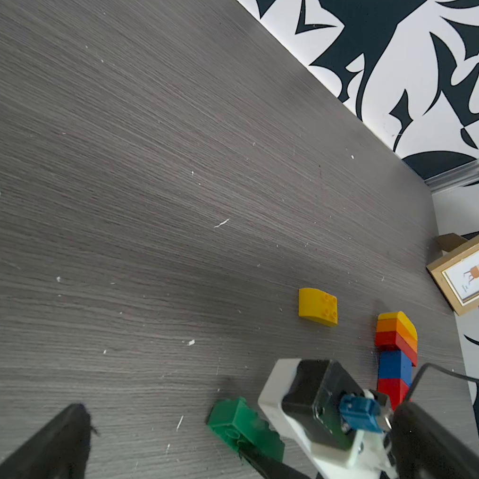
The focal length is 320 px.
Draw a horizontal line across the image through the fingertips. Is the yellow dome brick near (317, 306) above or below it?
above
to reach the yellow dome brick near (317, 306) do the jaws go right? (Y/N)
Y
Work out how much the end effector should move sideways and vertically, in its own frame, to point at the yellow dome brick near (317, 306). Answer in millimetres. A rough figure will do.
right by 96 mm and down by 140 mm
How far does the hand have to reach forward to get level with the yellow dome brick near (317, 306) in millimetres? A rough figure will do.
~237 mm
